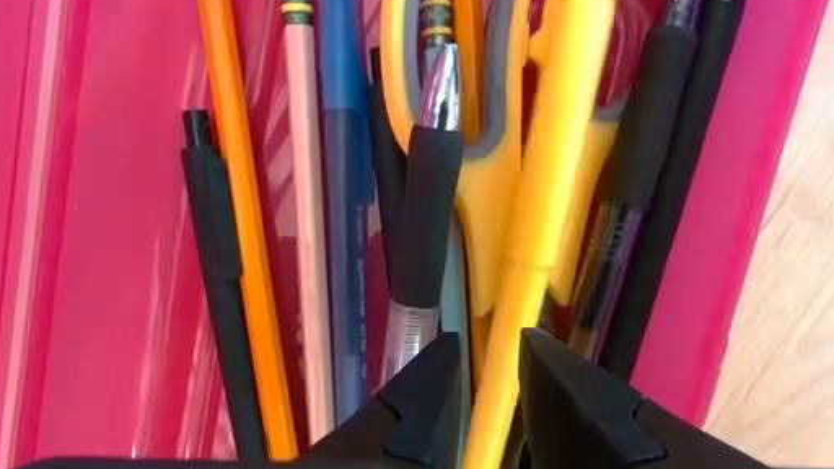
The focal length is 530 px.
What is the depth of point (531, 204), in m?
0.109
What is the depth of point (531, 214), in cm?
10.9
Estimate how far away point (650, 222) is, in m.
0.120
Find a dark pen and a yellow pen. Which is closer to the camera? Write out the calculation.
Dark pen: pixel (207, 179), depth ~ 12.8 cm
Yellow pen: pixel (579, 36), depth ~ 10.3 cm
Depths: 10.3 < 12.8
Closer: yellow pen
